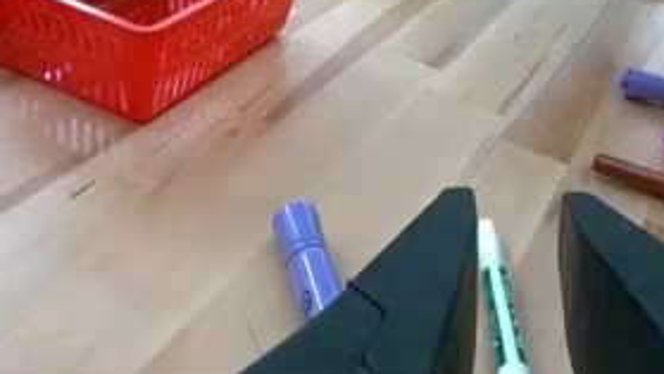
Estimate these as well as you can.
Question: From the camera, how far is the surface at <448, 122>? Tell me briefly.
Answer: Looks like 16.0in.

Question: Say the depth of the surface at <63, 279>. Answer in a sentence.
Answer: Its depth is about 11.5in.

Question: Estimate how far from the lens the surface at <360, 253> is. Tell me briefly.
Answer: Somewhere near 12.5in.

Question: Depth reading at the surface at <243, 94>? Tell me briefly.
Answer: Roughly 15.8in from the viewpoint.

